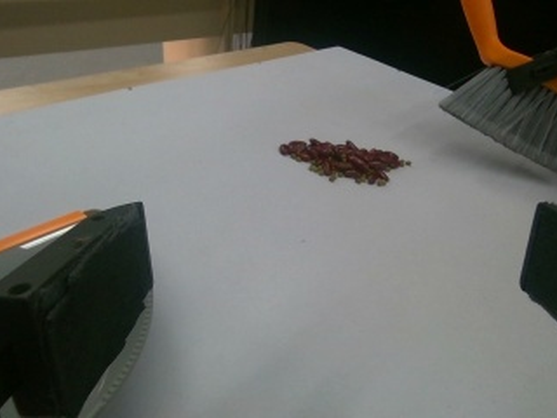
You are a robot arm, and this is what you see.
Which is closer to where the photo was taken from, the dustpan at x=4, y=249 or the spot at pixel x=96, y=262?
(A) the dustpan at x=4, y=249 (B) the spot at pixel x=96, y=262
(B)
depth check: the spot at pixel x=61, y=356 beyond the spot at pixel x=253, y=249?
(A) Yes (B) No
(B)
Tell me the distance between the spot at pixel x=96, y=262 and the dustpan at x=4, y=249.
(A) 7.7 inches (B) 15.0 inches
(A)
Not the pixel distance, the real one: how far is the spot at pixel x=460, y=173 from the spot at pixel x=510, y=385?
(A) 13.3 inches (B) 8.9 inches
(B)
Check: the spot at pixel x=460, y=173 nearer than 30 inches to camera?
(A) No (B) Yes
(B)
Say the depth of the spot at pixel x=510, y=385.
(A) 33.1 inches (B) 15.9 inches (C) 7.6 inches
(C)
Now determine: the spot at pixel x=364, y=340 or the spot at pixel x=117, y=289, which is farther from the camera?
(A) the spot at pixel x=364, y=340 (B) the spot at pixel x=117, y=289
(A)
So how far is the spot at pixel x=253, y=249 from the spot at pixel x=117, y=289?
(A) 7.1 inches (B) 14.7 inches (C) 1.6 inches (D) 3.4 inches
(A)
